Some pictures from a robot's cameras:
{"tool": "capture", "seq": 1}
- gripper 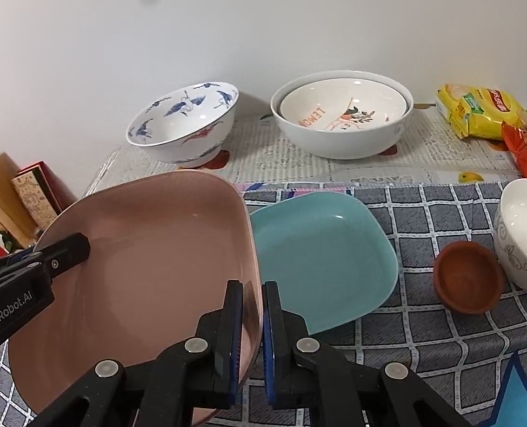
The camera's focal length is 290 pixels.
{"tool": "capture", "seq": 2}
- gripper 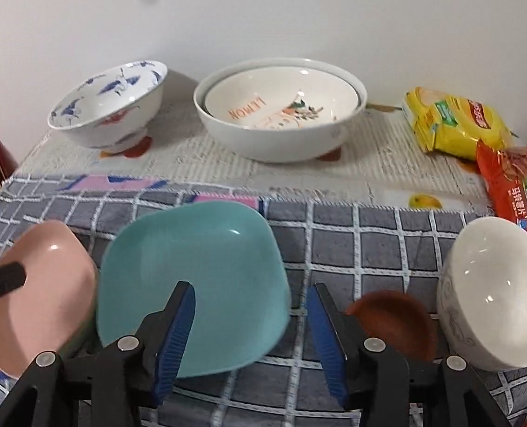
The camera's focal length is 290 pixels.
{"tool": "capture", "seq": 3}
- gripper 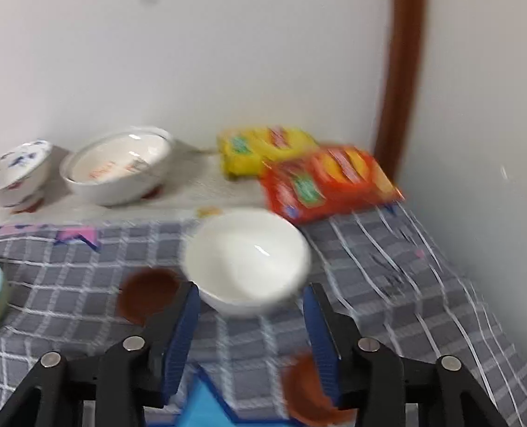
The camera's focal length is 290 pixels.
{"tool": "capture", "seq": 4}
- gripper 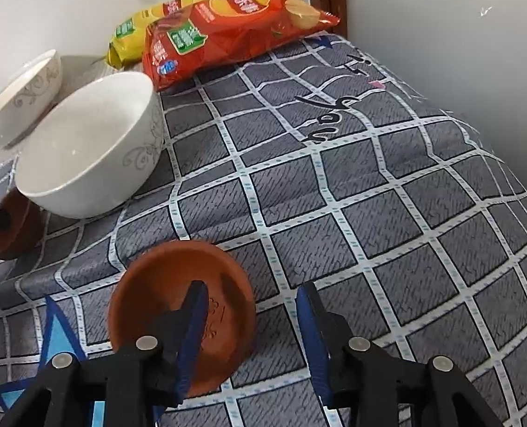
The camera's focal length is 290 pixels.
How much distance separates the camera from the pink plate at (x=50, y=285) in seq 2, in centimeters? 21.2 cm
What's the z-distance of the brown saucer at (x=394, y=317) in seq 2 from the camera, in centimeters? 17.9 cm
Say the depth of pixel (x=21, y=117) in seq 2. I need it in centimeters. 45.6 cm
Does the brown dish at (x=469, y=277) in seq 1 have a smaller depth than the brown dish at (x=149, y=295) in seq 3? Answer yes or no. yes
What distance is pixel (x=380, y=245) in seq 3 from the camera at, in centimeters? 36.3 cm
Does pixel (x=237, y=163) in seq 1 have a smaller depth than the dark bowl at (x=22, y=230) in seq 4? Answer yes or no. no
